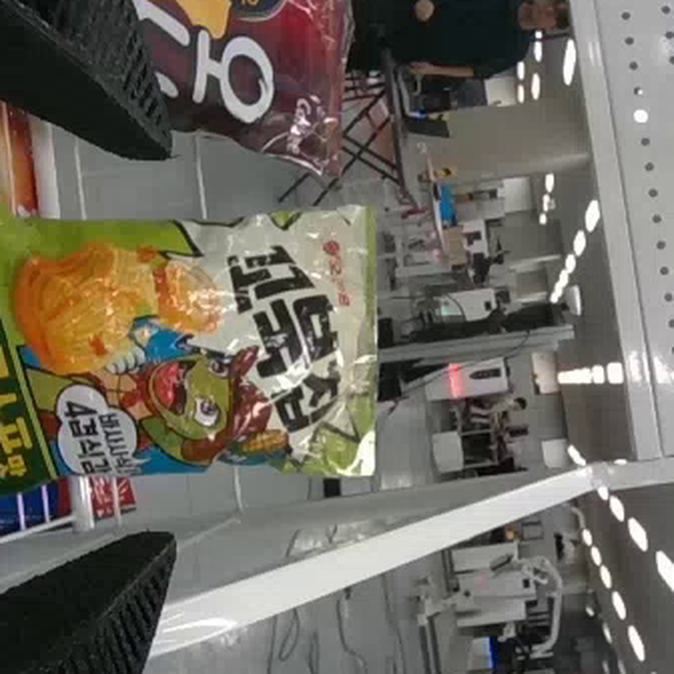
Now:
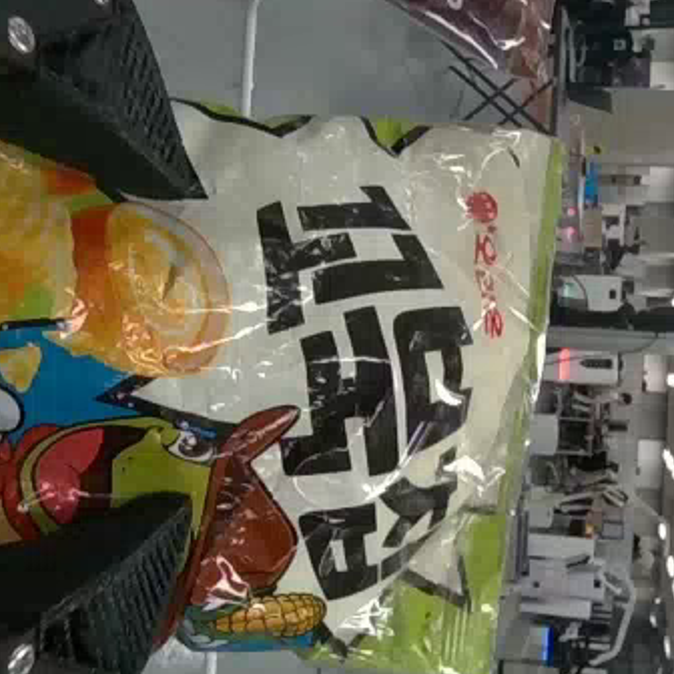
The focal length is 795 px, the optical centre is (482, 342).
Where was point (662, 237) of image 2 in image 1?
[526, 244]
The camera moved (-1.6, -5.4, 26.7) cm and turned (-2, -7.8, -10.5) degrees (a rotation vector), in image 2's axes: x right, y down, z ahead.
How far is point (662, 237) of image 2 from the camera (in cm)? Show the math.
Same point in image 1: (526, 244)
Lens distortion: small
With the camera's turn undone = (526, 244) rotated by (2, 7.8, 10.5) degrees = (656, 234)
Parallax in x = 656 - 662 = -6 px, too small to triangulate
Depth by eye ≈ 686.6 cm
